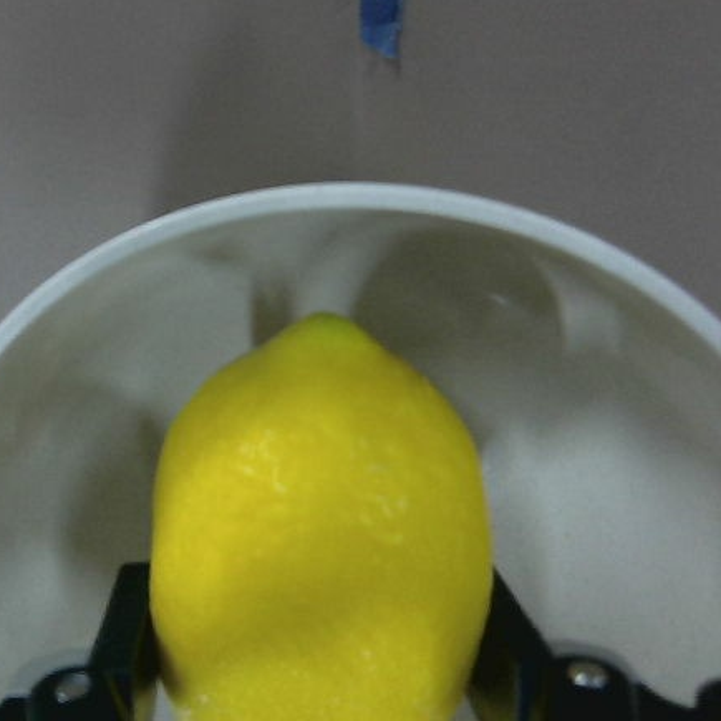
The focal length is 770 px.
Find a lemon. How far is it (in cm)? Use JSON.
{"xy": [322, 570], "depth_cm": 12.3}
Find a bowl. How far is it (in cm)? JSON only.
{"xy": [614, 405], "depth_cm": 16.3}
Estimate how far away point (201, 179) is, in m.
0.18
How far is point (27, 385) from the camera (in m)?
0.14
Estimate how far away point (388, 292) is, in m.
0.18
